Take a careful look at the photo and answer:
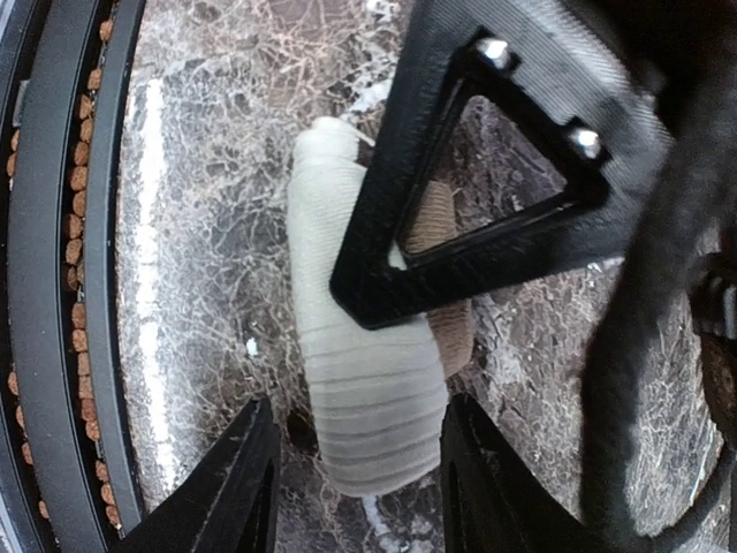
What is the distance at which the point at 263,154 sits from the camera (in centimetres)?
11.4

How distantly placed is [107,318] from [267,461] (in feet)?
0.225

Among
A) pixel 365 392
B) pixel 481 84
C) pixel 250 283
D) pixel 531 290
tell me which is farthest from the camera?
pixel 531 290

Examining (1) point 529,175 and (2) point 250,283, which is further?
(1) point 529,175

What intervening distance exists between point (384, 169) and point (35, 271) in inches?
4.29

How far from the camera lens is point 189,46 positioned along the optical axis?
107 millimetres

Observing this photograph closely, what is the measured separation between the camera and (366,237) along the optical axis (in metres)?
0.081

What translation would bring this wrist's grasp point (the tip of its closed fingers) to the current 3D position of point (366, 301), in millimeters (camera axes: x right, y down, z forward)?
(1, -25, 6)

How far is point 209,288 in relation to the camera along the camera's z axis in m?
0.110

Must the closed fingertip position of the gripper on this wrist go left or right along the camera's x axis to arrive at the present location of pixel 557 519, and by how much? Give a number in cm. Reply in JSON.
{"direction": "right", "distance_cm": 2.6}

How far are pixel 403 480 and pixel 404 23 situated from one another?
15.1cm

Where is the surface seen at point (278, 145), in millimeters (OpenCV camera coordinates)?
(-24, -40, 115)

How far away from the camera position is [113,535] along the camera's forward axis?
0.338 ft

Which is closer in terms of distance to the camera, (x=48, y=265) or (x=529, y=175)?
(x=48, y=265)

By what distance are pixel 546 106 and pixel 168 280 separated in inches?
4.10

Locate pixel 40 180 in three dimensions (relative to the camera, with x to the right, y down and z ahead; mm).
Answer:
(-100, -31, 95)

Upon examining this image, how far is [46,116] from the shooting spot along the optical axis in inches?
3.71

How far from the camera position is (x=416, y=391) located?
93mm

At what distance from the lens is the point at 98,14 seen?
9.8cm

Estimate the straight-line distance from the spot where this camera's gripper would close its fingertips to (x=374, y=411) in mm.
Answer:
11

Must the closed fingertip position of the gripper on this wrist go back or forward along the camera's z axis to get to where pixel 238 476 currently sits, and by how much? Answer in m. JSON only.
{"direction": "back", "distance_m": 0.027}

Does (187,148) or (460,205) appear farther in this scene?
(460,205)

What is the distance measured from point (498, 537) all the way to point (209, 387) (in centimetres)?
9.1

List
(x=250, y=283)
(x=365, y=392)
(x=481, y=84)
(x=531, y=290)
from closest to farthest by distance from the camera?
1. (x=481, y=84)
2. (x=365, y=392)
3. (x=250, y=283)
4. (x=531, y=290)

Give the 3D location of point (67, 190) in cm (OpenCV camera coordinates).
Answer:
(-9.2, -2.8, 10.0)

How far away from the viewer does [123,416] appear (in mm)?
102

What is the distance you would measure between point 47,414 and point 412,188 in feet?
0.418
